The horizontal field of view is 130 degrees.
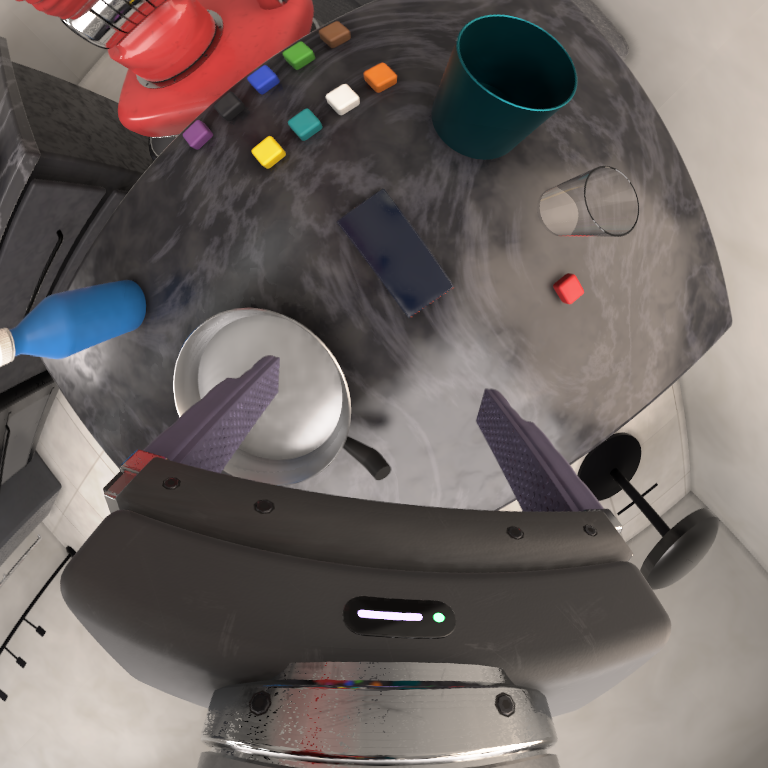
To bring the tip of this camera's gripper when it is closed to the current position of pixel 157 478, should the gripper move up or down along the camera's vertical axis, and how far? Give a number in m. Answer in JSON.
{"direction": "down", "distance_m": 0.019}

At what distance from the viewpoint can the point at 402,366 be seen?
0.388 meters

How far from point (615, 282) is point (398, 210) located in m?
0.286

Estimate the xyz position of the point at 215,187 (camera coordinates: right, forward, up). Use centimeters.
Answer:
(-19.5, 31.2, 22.8)

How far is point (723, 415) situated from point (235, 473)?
1.972 m

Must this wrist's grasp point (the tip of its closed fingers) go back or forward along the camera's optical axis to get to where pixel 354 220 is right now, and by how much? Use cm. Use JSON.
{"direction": "forward", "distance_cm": 11.6}

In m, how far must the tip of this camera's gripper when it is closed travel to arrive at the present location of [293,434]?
0.243

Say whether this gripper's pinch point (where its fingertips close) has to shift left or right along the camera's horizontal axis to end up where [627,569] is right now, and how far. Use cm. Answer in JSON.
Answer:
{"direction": "right", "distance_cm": 6.0}

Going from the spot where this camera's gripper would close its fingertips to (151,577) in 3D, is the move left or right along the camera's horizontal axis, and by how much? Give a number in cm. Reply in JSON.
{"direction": "left", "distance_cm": 3.8}

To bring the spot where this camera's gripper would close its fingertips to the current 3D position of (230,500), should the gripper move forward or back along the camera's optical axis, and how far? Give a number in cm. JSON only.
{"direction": "back", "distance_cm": 14.1}

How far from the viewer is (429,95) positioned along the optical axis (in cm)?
27.7

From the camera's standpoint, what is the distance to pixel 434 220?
0.331 metres

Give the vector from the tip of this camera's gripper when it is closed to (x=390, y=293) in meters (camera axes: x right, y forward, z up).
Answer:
(0.009, 0.144, 0.101)

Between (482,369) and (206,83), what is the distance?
0.591 m

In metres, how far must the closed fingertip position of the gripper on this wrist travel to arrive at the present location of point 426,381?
0.194

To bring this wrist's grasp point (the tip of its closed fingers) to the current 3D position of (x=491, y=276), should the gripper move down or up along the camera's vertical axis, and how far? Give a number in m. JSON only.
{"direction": "up", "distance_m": 0.124}

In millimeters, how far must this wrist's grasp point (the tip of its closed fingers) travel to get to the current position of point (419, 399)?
200

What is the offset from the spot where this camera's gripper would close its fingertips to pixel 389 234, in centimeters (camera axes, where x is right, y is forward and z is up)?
(0.8, 12.1, 16.0)

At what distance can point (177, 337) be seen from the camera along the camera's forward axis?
0.375 metres

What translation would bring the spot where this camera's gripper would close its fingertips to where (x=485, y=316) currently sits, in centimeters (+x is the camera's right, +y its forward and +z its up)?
(11.7, 15.9, 8.1)
